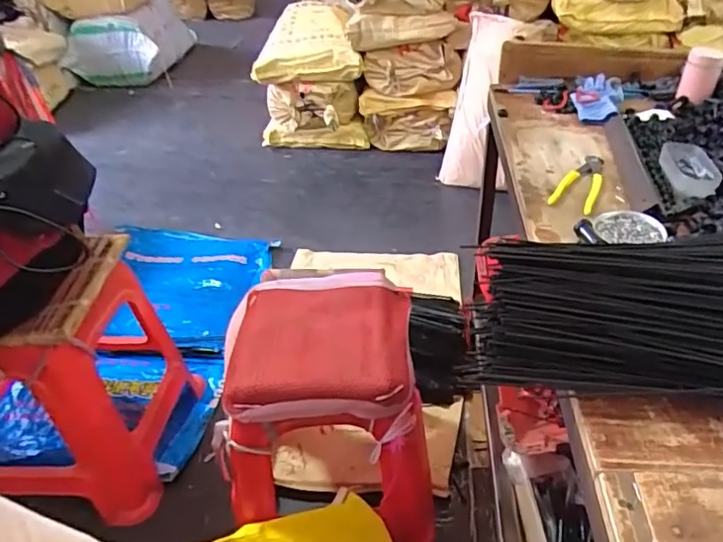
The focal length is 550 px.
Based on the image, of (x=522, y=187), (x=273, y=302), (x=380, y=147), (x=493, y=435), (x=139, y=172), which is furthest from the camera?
(x=380, y=147)

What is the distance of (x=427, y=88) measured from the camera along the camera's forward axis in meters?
2.219

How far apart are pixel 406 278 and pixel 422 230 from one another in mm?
286

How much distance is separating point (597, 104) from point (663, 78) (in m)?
0.204

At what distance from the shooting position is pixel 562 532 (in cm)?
91.0

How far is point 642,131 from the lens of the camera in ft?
2.914

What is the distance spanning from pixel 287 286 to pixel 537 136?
1.700 ft

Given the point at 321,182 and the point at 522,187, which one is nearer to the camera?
the point at 522,187

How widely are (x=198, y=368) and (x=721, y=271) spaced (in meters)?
1.305

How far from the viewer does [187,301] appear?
1722mm

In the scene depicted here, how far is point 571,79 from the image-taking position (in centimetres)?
105.1

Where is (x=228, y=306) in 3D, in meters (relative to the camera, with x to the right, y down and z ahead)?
(-0.378, 0.102, 1.705)

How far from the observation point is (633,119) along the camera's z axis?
36.39 inches

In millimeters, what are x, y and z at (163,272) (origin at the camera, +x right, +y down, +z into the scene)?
(-594, 3, 1815)

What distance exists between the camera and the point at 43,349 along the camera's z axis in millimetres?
1015

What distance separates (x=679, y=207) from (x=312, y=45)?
6.028ft

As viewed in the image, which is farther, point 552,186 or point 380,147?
point 380,147

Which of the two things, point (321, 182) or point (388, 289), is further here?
point (321, 182)

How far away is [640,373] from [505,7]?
1858 millimetres

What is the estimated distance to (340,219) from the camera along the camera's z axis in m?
2.030

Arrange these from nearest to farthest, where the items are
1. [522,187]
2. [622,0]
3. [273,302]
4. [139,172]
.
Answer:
[522,187] → [273,302] → [622,0] → [139,172]

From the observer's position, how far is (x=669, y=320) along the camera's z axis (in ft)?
1.511

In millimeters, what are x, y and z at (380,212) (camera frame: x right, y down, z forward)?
(77, -220, 2068)
